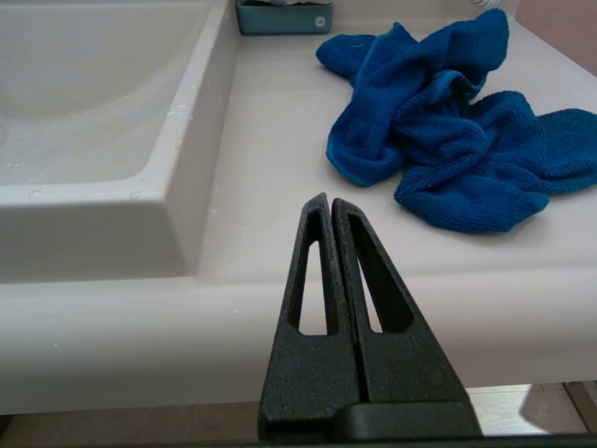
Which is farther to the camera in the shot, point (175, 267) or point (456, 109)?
point (456, 109)

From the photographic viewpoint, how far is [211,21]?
38.4 cm

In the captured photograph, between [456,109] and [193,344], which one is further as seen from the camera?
[456,109]

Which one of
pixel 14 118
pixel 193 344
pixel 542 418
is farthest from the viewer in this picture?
pixel 542 418

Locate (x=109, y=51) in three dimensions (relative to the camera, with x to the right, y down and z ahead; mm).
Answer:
(-209, -190, 443)

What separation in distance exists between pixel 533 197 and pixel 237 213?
176mm

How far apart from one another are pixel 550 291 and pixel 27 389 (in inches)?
10.79

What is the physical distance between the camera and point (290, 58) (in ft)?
1.48

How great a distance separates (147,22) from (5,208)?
0.33 meters

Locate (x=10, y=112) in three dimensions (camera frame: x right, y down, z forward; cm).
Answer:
(-33.7, -13.1, 46.9)

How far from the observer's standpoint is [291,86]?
401 millimetres

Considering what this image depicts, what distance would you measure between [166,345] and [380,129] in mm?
185

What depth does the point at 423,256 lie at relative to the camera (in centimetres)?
22.5

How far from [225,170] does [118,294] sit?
0.408 feet

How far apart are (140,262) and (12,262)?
0.209 feet

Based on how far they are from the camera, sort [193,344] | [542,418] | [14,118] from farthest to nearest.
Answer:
[542,418], [14,118], [193,344]

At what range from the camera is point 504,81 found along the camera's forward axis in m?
0.41

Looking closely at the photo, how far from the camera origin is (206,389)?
0.21 meters

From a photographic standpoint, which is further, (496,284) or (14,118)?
(14,118)

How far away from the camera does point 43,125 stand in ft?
1.55

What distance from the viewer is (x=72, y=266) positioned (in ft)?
0.68

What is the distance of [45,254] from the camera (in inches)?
7.95

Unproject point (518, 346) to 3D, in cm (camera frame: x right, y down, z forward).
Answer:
(11.5, 6.4, 20.5)
